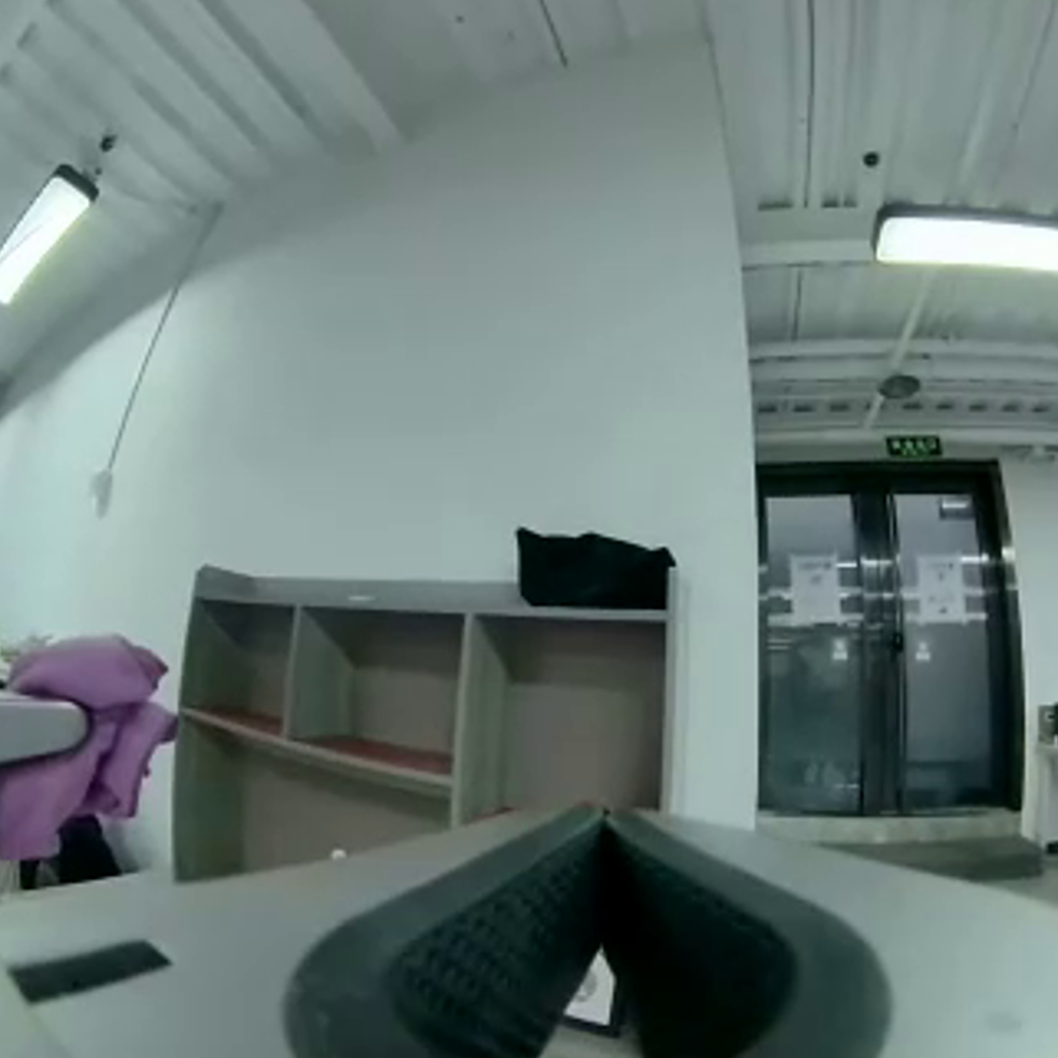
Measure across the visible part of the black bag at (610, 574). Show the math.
Actual size ≈ 20.1 cm
Opposite edges: (519, 566), (667, 579)
Size in the image = √((667 − 519)² + (579 − 566)²) = 149 px
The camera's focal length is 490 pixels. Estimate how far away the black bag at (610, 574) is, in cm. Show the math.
Distance from the camera = focal length × actual size / size in the image = 490 × 20.1 / 149 = 66.1 cm
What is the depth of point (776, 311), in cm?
219.8
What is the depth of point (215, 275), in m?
1.356
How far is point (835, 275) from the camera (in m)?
1.923
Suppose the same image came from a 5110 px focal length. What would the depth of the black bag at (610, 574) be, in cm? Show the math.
Distance from the camera = focal length × actual size / size in the image = 5110 × 20.1 / 149 = 689.3 cm
